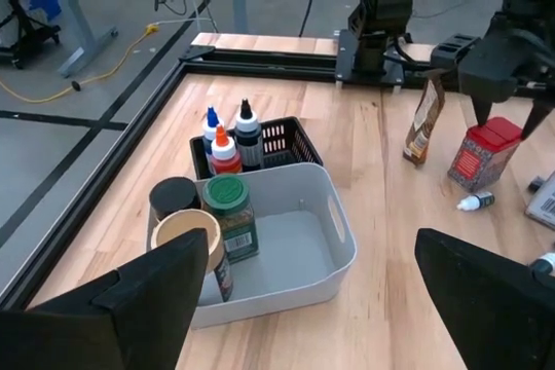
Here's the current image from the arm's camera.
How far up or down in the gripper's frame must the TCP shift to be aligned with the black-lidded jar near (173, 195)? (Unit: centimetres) 5.6 down
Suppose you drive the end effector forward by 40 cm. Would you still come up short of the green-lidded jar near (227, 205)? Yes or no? no
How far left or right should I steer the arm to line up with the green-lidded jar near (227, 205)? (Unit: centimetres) 6.3 to the left
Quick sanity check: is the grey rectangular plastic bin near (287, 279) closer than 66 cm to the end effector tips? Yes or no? yes
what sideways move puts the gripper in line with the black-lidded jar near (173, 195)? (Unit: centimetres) 11.3 to the left
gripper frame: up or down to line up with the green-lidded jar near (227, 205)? down
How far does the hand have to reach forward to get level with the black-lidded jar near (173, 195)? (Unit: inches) 7.4
